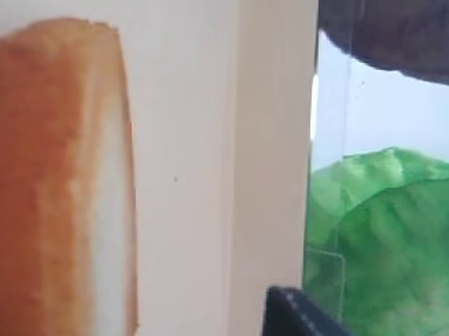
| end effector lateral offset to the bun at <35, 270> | 13 millimetres to the left |
